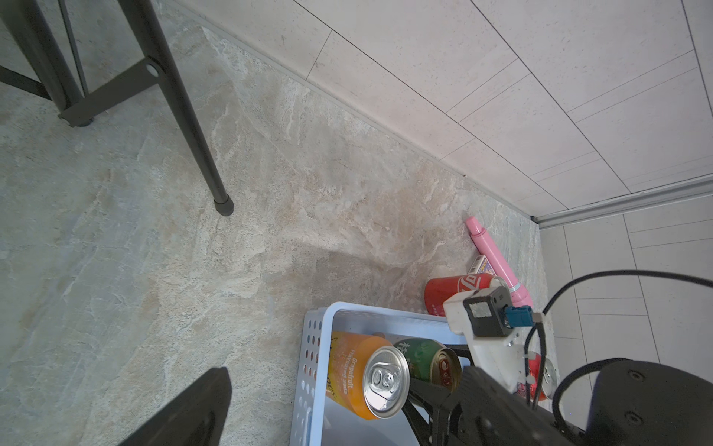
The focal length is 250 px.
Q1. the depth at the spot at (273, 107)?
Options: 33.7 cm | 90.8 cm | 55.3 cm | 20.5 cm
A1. 33.7 cm

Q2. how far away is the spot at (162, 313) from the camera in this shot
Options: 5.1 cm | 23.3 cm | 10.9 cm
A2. 23.3 cm

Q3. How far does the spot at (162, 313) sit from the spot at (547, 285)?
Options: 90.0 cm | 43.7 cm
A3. 90.0 cm

